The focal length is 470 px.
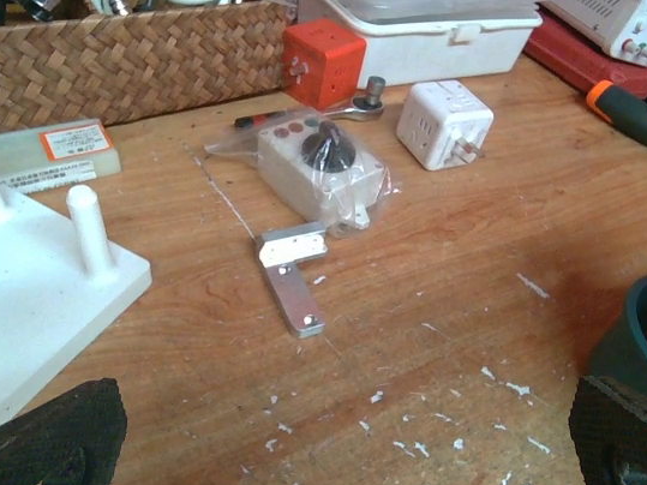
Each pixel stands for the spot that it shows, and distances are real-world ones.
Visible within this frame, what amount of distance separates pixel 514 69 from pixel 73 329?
0.586 m

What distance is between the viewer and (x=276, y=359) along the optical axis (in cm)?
26.6

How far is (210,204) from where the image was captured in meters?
0.340

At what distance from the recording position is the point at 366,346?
280mm

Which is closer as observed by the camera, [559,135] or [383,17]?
[383,17]

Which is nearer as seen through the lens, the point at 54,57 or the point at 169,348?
the point at 169,348

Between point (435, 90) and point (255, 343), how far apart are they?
0.858 feet

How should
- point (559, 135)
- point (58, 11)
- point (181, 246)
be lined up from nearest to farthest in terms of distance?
point (181, 246) < point (58, 11) < point (559, 135)

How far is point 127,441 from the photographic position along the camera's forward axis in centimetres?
22.5

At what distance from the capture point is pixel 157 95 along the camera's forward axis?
1.225 ft

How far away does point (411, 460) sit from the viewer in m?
0.238

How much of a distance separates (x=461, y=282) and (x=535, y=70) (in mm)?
424

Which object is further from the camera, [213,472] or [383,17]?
[383,17]

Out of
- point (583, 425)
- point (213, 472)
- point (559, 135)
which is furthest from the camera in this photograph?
point (559, 135)

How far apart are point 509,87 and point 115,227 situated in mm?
475

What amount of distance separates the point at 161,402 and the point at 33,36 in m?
0.244

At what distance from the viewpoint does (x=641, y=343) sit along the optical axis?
22.8 centimetres

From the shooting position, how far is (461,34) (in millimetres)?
478

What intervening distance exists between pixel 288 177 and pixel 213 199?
0.058 metres

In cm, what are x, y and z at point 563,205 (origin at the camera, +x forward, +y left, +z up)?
(41.1, -21.6, 3.3)

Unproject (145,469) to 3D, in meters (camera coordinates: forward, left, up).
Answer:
(0.217, 0.081, -0.104)

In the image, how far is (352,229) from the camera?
340 millimetres

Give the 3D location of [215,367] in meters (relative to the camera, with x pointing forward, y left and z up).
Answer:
(0.257, 0.058, -0.068)
